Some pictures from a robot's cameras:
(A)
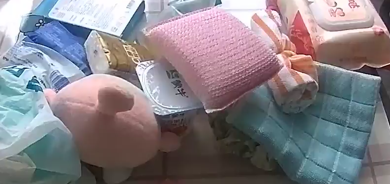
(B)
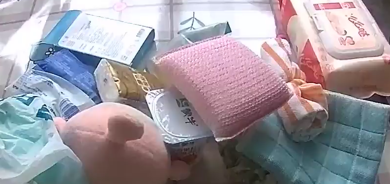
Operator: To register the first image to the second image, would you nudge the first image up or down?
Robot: Down
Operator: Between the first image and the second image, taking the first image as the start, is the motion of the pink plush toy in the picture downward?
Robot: Yes
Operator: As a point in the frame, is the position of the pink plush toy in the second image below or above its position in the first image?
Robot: Below
